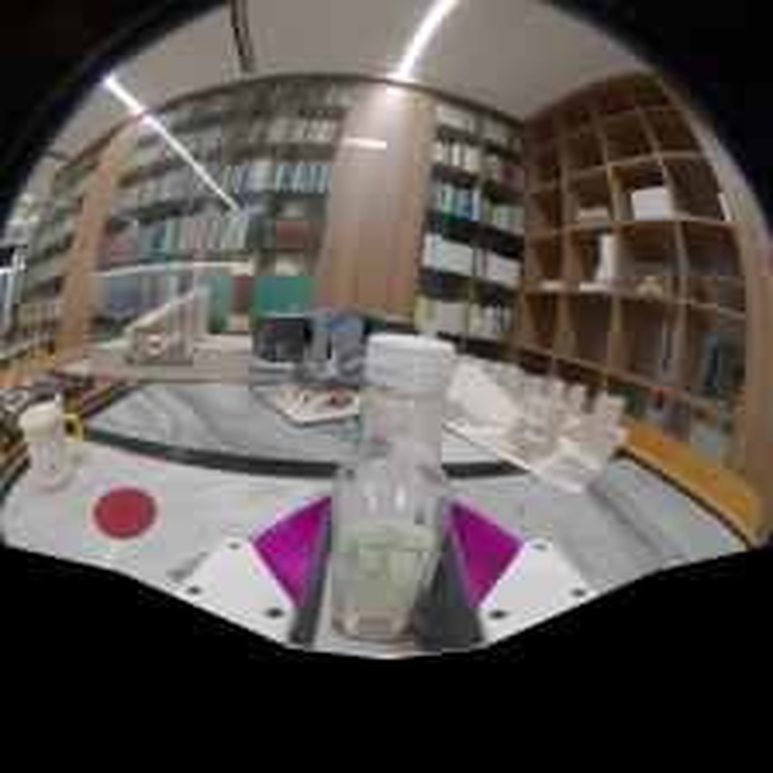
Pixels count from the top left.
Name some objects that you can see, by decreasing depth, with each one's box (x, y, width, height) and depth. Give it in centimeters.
1. white architectural model: [90, 286, 162, 97], 65.4 cm
2. white architectural model: [449, 359, 179, 131], 63.7 cm
3. white architectural model: [252, 383, 110, 41], 61.5 cm

